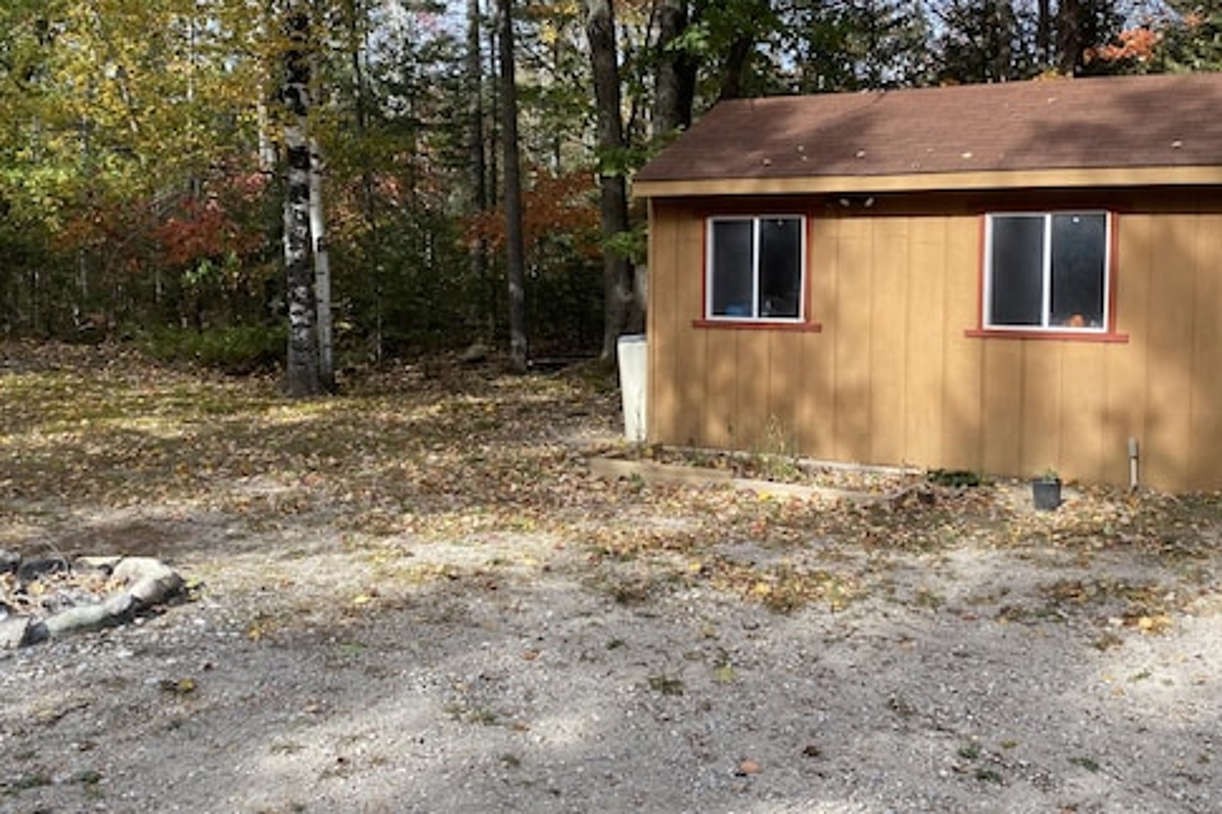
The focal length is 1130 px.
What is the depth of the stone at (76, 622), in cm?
481.6
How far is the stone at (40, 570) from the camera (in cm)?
554.7
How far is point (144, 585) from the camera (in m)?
5.328
